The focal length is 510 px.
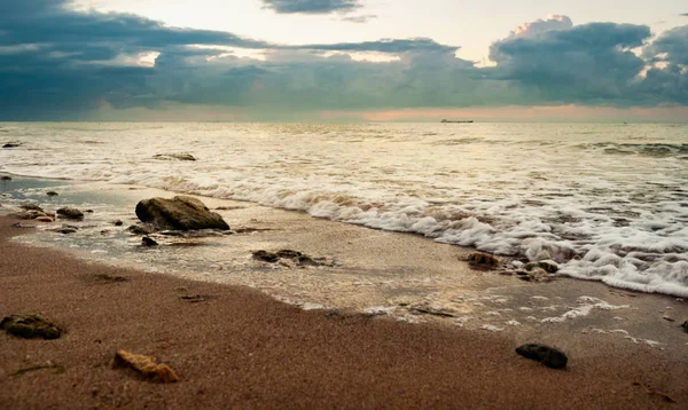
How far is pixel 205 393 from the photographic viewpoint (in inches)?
101

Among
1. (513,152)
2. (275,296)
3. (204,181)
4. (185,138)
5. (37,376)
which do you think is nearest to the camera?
(37,376)

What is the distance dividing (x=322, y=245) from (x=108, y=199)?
5817 mm

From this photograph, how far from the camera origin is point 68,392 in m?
2.51

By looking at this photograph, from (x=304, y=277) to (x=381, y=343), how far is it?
166 centimetres

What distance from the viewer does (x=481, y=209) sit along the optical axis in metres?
8.13

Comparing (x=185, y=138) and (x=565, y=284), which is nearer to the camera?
(x=565, y=284)

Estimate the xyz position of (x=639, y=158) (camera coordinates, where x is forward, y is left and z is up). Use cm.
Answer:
(1998, -1158, 182)

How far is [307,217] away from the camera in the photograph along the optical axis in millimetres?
8547

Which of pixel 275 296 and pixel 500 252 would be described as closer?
pixel 275 296

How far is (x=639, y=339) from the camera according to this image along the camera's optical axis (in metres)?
3.63

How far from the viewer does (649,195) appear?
970cm

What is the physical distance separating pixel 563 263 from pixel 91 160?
59.9 ft

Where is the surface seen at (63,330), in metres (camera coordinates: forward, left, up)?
(3.30, 1.82, -0.81)

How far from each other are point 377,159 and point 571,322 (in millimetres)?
15587

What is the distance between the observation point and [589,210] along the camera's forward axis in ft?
26.3

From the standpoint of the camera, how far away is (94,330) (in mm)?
3330

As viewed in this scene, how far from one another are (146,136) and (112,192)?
1557 inches

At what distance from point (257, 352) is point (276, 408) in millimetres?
672

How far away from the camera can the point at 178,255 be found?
18.6ft

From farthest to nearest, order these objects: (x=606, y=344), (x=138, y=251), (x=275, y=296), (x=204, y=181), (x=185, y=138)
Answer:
(x=185, y=138) > (x=204, y=181) > (x=138, y=251) > (x=275, y=296) > (x=606, y=344)

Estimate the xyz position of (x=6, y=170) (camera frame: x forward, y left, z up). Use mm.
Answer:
(16875, 11186, 1159)

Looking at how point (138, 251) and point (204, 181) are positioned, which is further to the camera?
point (204, 181)
